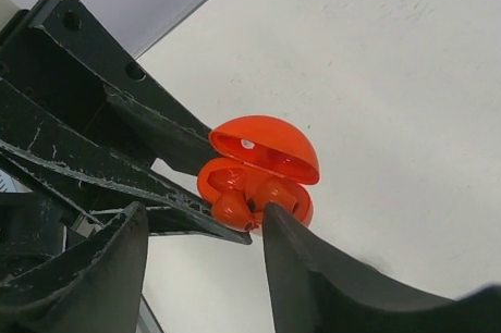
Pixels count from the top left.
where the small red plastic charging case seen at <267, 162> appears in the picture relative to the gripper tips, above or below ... above
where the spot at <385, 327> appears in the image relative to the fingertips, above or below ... below
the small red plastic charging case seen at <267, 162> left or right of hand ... right
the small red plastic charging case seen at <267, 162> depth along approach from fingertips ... 2.6 centimetres
